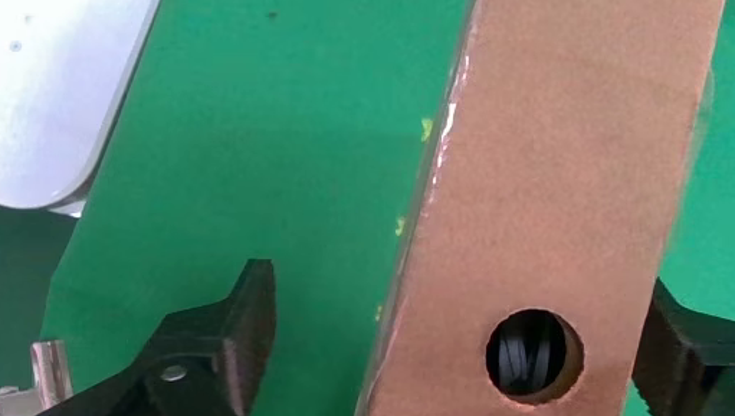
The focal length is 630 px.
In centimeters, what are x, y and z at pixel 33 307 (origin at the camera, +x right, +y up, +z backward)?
(-58.5, -17.6, -113.0)

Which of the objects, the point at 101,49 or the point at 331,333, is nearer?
the point at 331,333

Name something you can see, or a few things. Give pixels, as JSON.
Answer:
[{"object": "box", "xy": [573, 189]}]

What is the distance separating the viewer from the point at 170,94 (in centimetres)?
39.8

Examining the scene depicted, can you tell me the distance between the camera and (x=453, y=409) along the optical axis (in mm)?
122

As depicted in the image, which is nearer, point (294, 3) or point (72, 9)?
point (294, 3)

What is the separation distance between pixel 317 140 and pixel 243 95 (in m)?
0.05

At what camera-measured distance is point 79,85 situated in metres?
0.78

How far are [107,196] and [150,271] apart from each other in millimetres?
54

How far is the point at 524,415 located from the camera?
0.12 meters

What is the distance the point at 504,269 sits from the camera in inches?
4.81

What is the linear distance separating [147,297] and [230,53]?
0.512 feet

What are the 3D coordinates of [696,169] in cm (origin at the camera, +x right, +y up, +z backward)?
(19.6, 2.3, -36.1)

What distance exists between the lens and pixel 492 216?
0.402 feet

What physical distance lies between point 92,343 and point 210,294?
78 millimetres

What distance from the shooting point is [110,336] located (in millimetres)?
385

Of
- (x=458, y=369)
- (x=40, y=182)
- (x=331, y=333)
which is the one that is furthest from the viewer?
(x=40, y=182)

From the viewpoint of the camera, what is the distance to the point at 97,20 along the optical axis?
0.78 m
